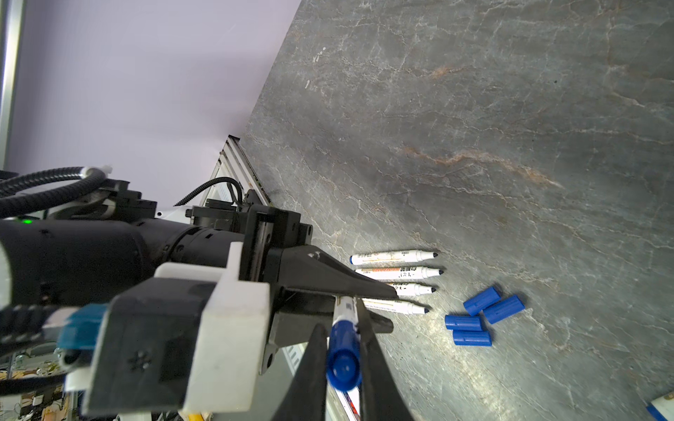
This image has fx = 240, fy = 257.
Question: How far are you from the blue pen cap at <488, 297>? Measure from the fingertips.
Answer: Approx. 208 mm.

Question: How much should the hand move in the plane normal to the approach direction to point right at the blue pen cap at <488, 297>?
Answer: Right 148 mm; down 97 mm.

